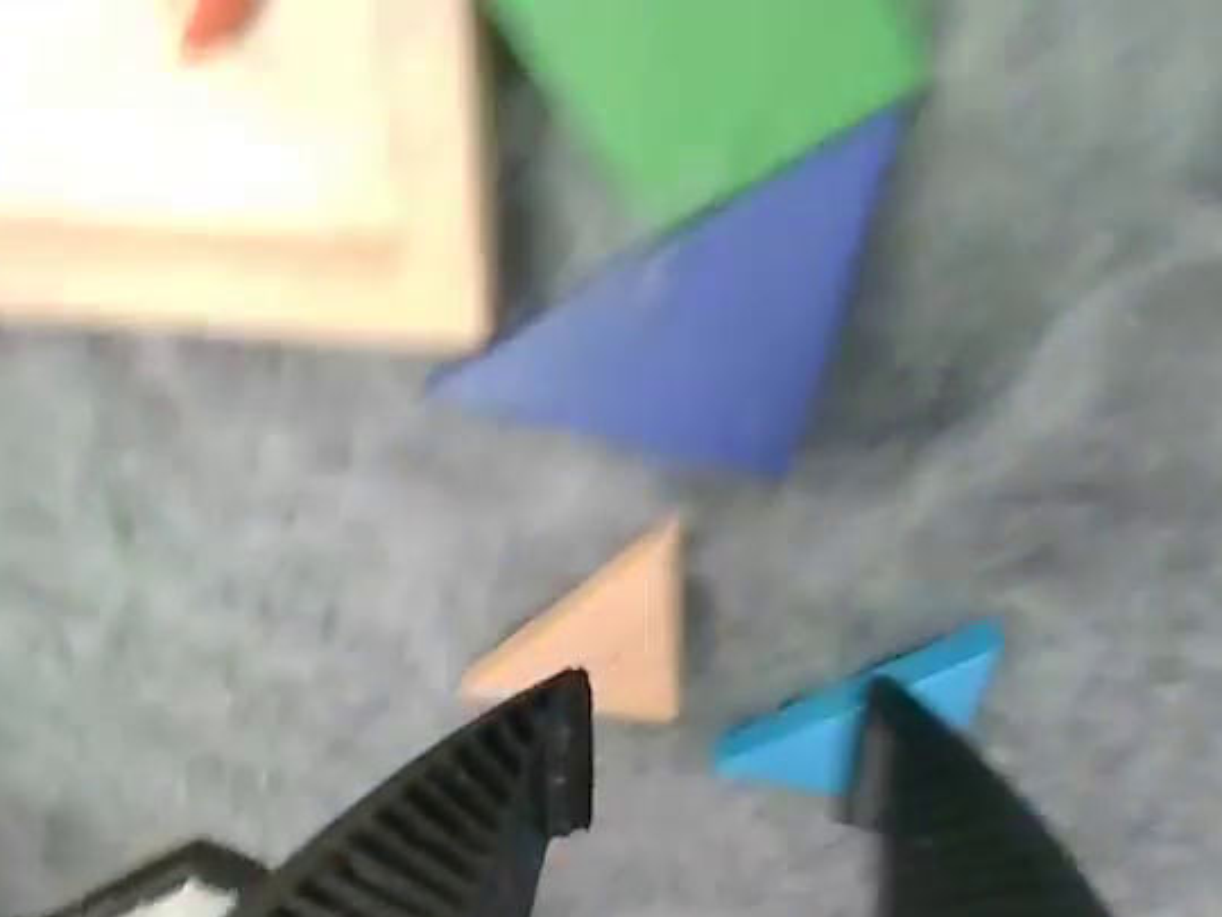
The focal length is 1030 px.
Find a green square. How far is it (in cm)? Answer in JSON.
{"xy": [695, 96], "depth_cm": 11.4}
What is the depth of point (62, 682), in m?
0.180
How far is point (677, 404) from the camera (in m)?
0.136
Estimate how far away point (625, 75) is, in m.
0.113
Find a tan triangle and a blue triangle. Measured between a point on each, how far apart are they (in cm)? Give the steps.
Tan triangle: at (614, 628), depth ≈ 15.8 cm
Blue triangle: at (684, 361), depth ≈ 13.2 cm
Offset across the image ≈ 3.8 cm
Depth offset = 15.8 - 13.2 = 2.6 cm
Total distance = √(offset across the image² + depth offset²) = √(3.8² + 2.6²) = 4.6 cm
